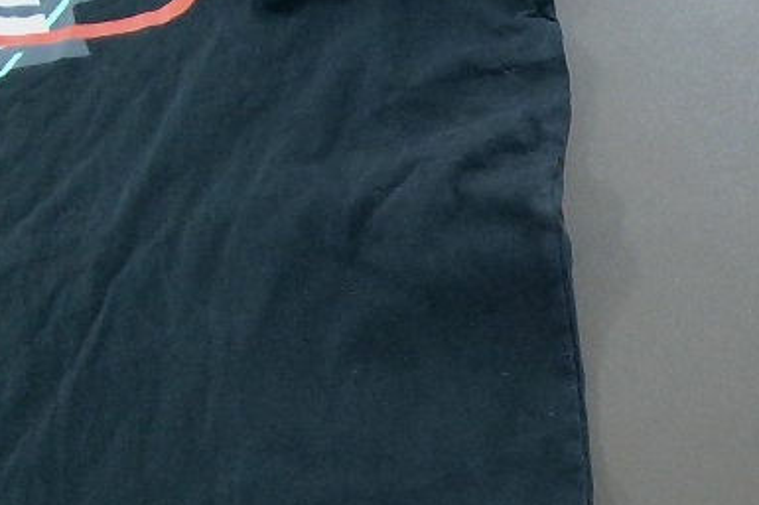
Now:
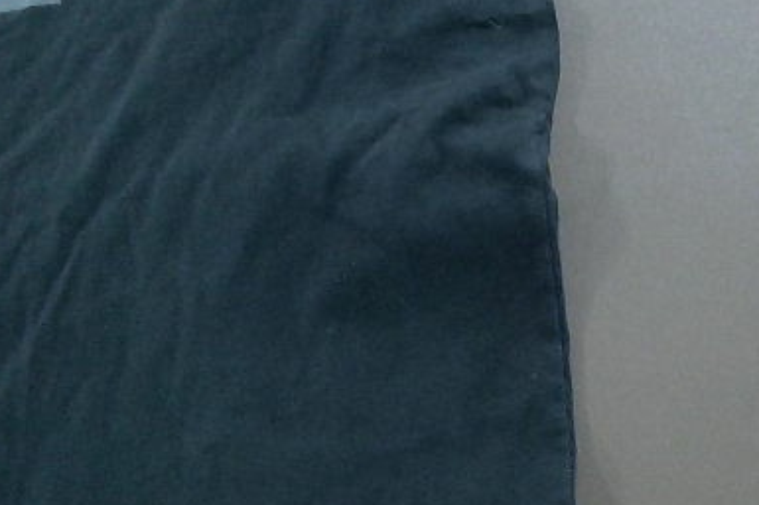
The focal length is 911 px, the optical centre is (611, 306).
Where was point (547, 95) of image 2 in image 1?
[559, 140]
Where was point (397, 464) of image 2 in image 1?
[421, 501]
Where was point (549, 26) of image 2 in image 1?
[560, 73]
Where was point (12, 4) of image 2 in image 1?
[43, 57]
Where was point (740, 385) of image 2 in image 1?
[750, 420]
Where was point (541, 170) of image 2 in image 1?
[554, 214]
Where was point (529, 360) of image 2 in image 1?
[546, 398]
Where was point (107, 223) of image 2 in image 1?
[139, 270]
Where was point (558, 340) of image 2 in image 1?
[574, 379]
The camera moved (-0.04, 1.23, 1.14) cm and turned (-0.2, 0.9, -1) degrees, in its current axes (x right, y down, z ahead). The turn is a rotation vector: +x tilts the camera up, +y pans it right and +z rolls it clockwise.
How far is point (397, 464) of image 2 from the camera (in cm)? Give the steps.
Same point in image 1: (421, 501)
Lens distortion: small
With the camera's turn undone = (421, 501) rotated by (0.2, -0.9, 1) degrees = (403, 495)
Parallax in y = 495 - 464 = 31 px
Pixels from centre = 495 - 306 = 189 px
Depth = (focal length * move down - pixels from centre * move ahead) / parallax = (911 * 1.23 - 189 * 1.14) / 31 = (1120.53 - 215.46) / 31 = 905.07 / 31 = 29.2 cm
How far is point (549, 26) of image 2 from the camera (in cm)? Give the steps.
Same point in image 1: (560, 73)
Lens distortion: small
With the camera's turn undone = (560, 73) rotated by (0.2, -0.9, 1) degrees = (550, 68)
Parallax in y = 68 - 26 = 42 px
Pixels from centre = 68 - 306 = -238 px
Depth = (focal length * move down - pixels from centre * move ahead) / parallax = (911 * 1.23 - (-238) * 1.14) / 42 = (1120.53 - (-271.32)) / 42 = 1391.85 / 42 = 33.1 cm
